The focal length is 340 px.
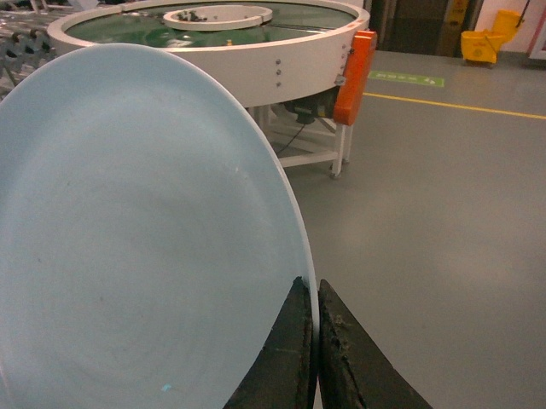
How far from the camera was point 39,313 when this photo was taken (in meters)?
0.15

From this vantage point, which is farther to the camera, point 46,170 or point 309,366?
point 46,170

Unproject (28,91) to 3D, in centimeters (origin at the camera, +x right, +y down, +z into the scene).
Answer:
(-10.3, -5.0, 14.1)

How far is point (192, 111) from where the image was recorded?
4.79 inches

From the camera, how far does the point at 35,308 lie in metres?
0.15

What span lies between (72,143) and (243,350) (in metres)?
0.11

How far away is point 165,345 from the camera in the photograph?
0.13 m

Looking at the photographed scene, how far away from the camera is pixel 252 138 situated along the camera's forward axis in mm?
104

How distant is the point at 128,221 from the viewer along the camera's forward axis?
137mm

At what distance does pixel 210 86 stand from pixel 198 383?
0.10 meters

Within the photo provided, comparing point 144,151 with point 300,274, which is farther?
point 144,151

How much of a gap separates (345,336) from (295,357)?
0.01 meters

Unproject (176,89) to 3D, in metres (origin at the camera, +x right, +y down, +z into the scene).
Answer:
(-0.037, -0.044, 0.122)

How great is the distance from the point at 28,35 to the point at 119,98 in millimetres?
2267

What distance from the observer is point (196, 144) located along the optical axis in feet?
0.40

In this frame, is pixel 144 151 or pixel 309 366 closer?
pixel 309 366

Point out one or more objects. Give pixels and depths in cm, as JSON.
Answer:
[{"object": "blue tray", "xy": [144, 239], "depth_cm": 13.4}]

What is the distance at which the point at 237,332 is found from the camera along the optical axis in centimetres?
11.5
